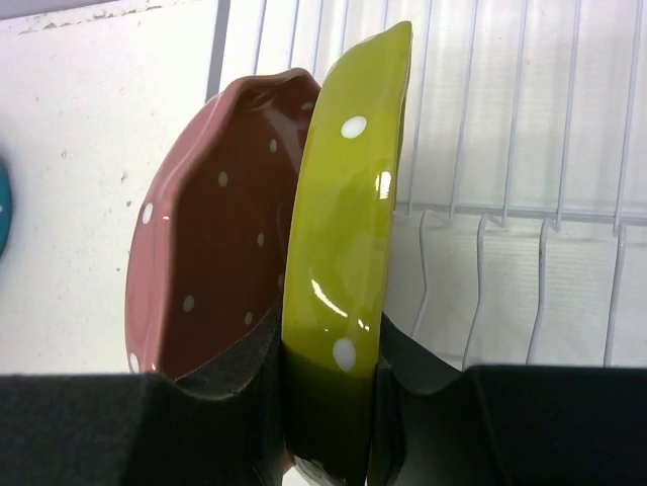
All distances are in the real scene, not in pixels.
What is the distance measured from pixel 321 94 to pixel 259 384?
8.0cm

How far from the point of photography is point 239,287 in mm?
156

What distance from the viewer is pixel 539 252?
0.253 m

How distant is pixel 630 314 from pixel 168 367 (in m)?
0.257

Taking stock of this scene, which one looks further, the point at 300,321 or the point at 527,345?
the point at 527,345

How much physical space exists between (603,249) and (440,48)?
0.175 m

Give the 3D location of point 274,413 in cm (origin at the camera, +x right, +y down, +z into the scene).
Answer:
(-1.4, 4.3, 10.1)

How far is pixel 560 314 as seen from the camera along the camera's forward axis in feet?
0.814

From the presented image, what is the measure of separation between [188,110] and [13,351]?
1.040ft

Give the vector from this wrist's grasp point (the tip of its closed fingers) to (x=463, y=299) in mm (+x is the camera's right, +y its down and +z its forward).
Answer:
(93, 13, 120)

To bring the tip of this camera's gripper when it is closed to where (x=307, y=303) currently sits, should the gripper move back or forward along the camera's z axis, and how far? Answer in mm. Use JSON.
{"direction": "back", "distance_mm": 52}

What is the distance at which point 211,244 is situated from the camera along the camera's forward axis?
138mm

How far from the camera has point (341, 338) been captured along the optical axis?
92 millimetres

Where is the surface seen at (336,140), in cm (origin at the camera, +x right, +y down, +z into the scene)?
(0.2, -2.8, 10.4)

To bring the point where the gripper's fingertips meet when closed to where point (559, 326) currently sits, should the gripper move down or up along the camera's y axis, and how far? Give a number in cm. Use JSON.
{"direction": "down", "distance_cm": 2.7}

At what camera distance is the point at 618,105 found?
245mm

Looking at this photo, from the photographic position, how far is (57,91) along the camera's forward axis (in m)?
0.422

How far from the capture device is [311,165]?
0.105 metres

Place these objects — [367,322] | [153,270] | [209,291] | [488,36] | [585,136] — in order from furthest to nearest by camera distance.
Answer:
[488,36] → [585,136] → [209,291] → [153,270] → [367,322]

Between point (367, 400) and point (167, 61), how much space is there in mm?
386

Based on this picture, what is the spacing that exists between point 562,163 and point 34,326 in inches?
19.66

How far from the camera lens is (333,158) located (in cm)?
10.2

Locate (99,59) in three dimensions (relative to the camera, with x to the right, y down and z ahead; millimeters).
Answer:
(-235, -191, 404)

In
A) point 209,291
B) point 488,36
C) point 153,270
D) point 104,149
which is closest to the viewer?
point 153,270

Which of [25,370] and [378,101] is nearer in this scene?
[378,101]

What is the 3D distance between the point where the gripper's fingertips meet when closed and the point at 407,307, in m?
0.145
